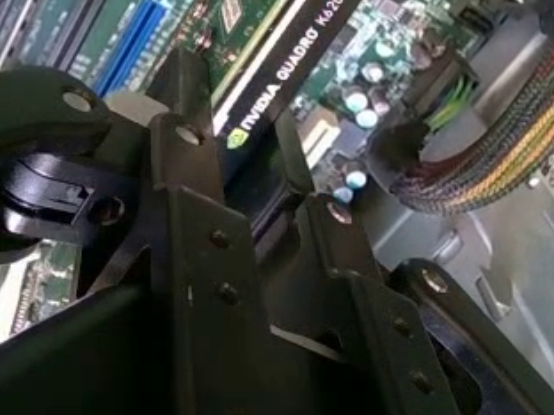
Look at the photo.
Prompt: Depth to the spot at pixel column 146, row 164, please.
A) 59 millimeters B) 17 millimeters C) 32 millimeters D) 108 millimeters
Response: D

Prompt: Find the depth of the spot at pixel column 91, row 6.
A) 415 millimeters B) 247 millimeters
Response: B

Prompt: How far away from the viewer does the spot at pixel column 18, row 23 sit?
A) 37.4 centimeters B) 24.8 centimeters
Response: B

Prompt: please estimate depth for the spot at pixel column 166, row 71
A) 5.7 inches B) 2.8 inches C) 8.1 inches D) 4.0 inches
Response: A

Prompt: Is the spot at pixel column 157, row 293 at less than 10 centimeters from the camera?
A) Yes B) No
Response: A

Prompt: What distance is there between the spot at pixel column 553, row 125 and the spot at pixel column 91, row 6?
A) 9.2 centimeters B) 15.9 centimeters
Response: B

